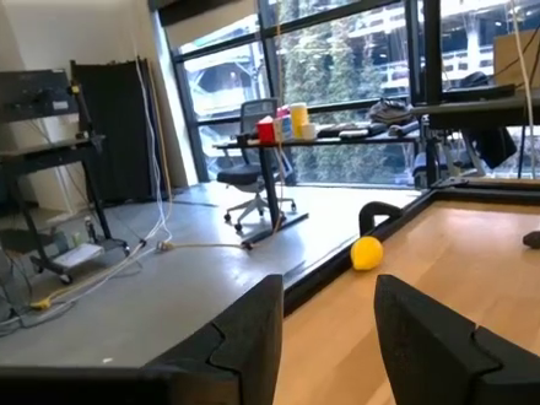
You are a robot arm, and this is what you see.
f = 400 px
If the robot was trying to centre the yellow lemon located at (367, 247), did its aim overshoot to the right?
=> no
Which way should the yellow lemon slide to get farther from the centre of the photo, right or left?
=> right
